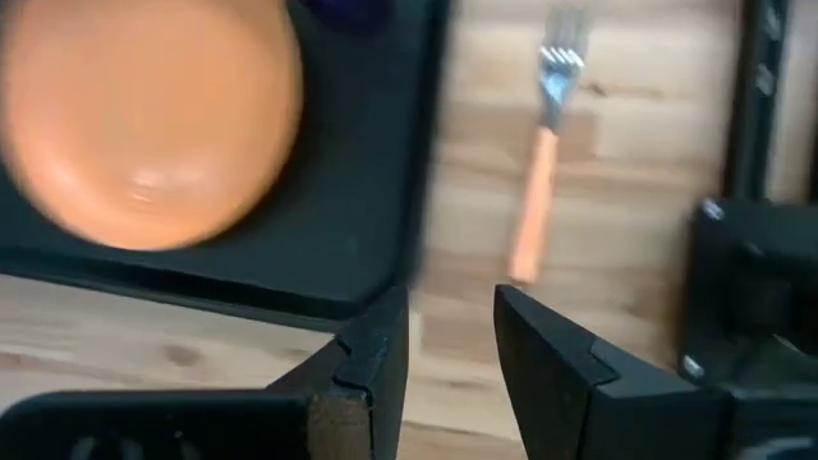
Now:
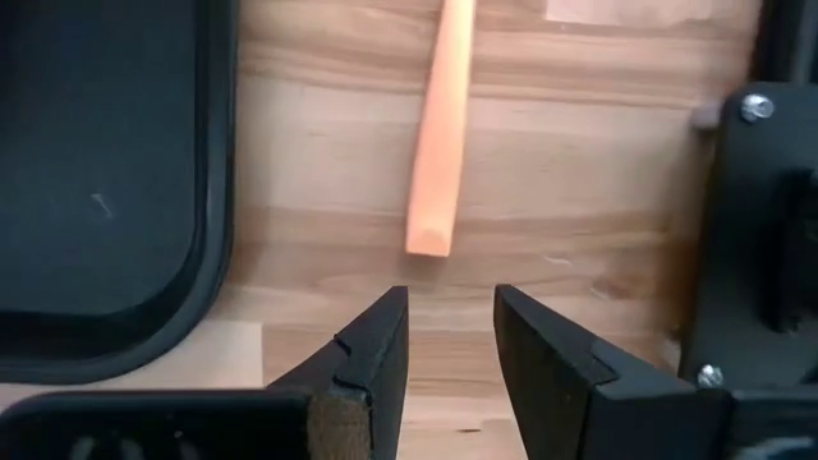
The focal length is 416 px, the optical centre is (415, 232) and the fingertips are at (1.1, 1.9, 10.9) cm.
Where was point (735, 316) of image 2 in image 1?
[706, 331]
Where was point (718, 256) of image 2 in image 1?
[698, 295]
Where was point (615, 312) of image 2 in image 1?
[633, 326]
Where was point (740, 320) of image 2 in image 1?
[711, 335]
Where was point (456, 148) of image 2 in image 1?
[539, 222]
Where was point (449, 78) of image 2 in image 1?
[536, 184]
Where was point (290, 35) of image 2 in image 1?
[449, 160]
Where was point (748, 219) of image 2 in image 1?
[711, 274]
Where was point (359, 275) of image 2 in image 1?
[482, 290]
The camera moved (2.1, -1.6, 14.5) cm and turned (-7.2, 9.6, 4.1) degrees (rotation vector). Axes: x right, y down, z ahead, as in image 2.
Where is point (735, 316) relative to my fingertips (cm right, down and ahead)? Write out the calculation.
Same point in image 1: (706, 331)
Lens distortion: small
Corrected for the turn = (706, 331) rotated by (7.2, -9.6, -4.1) degrees = (612, 254)
Disparity in x = 612 − 735 = -123 px
Pixels from centre = 612 − 415 = 197 px
Depth = (focal length × move right − pixels from centre × move ahead) ÷ disparity = (416 × 2.1 − 197 × 14.5) ÷ (-123) = (873.6 − 2856.5) ÷ (-123) = -1982.9 ÷ (-123) = 16.1 cm
Right of the camera = (x − centre x) × depth ÷ focal length = (735 − 415) × 16.1 ÷ 416 = 12.4 cm
Down from the camera = (y − centre y) × depth ÷ focal length = (316 − 232) × 16.1 ÷ 416 = 3.3 cm
Offset = (right, down, depth) − fingertips = (12.4, 3.3, 16.1) − (1.1, 1.9, 10.9) = (11.3, 1.4, 5.2) cm
Between the fingers? no
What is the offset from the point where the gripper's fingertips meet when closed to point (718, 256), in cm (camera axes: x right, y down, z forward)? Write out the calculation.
Same point in image 1: (698, 295)
Lens distortion: small
Corrected for the turn = (698, 295) rotated by (7.2, -9.6, -4.1) degrees = (606, 223)
Disparity in x = 606 − 718 = -112 px
Pixels from centre = 606 − 415 = 191 px
Depth = (focal length × move right − pixels from centre × move ahead) ÷ disparity = (416 × 2.1 − 191 × 14.5) ÷ (-112) = (873.6 − 2769.5) ÷ (-112) = -1895.9 ÷ (-112) = 16.9 cm
Right of the camera = (x − centre x) × depth ÷ focal length = (718 − 415) × 16.9 ÷ 416 = 12.3 cm
Down from the camera = (y − centre y) × depth ÷ focal length = (256 − 232) × 16.9 ÷ 416 = 1.0 cm
Offset = (right, down, depth) − fingertips = (12.3, 1.0, 16.9) − (1.1, 1.9, 10.9) = (11.2, -0.9, 6.0) cm
Between the fingers? no
